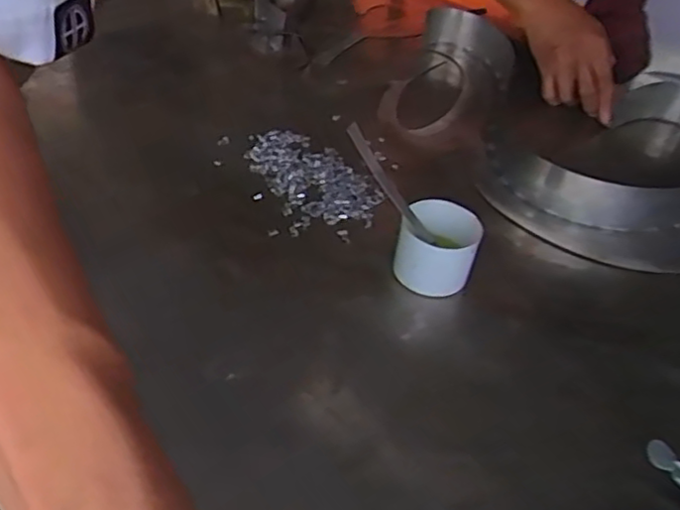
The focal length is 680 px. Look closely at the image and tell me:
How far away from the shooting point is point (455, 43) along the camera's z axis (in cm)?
97.7

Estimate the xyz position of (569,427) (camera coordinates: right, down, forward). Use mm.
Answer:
(155, 116, 462)

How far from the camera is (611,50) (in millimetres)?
808

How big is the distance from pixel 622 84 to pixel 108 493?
821 mm

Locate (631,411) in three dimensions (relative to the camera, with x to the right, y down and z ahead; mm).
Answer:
(200, 107, 466)

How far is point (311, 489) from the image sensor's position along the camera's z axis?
16.18 inches

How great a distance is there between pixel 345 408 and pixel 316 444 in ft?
0.120

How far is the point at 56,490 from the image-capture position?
0.526 feet

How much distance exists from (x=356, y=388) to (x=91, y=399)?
12.65 inches

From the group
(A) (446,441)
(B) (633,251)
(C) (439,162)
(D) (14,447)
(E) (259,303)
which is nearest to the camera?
(D) (14,447)

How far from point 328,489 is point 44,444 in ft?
0.894

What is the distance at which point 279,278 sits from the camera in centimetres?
55.2

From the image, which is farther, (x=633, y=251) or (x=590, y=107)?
(x=590, y=107)

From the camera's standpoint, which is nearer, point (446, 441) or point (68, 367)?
point (68, 367)

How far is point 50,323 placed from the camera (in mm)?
185

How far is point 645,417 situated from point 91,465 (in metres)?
0.404

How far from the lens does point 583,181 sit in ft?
2.094

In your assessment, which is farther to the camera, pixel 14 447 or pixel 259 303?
pixel 259 303

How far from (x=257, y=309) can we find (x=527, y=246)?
0.891ft

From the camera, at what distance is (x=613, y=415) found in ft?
1.527

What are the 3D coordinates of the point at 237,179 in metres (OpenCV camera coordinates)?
(-0.099, -0.073, 0.656)

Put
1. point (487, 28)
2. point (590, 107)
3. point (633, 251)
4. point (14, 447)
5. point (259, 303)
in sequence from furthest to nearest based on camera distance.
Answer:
1. point (487, 28)
2. point (590, 107)
3. point (633, 251)
4. point (259, 303)
5. point (14, 447)

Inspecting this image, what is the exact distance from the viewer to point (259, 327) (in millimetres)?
509
